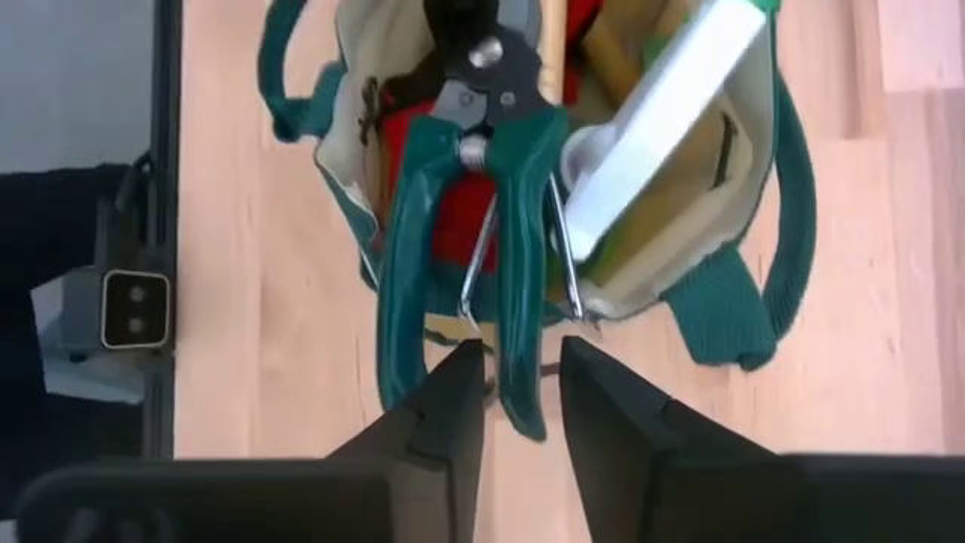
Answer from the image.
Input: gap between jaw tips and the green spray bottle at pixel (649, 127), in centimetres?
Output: I'd put it at 7.3 cm.
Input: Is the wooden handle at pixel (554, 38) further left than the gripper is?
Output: no
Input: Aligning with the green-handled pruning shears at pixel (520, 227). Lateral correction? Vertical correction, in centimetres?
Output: Slide 0.0 cm left and 2.4 cm up.
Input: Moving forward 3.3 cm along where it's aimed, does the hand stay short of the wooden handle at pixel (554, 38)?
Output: yes
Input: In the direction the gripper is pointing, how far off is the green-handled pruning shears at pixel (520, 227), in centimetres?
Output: Approximately 2.0 cm.
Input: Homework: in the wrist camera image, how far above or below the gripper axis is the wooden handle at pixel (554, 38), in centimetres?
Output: I'd say 7.0 cm up.
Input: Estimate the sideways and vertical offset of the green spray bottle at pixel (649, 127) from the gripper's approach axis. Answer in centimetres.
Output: Go 3.6 cm right and 4.6 cm up.
